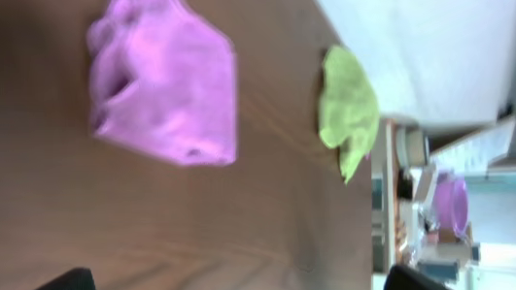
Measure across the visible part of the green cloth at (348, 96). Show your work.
True size ≈ 29.4 cm
Edge pixels: (348, 51), (348, 180)
Size in the image = 180 - 51 = 129 px
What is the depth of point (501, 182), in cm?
224.3
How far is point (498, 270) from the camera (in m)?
2.26
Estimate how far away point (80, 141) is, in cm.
23.2
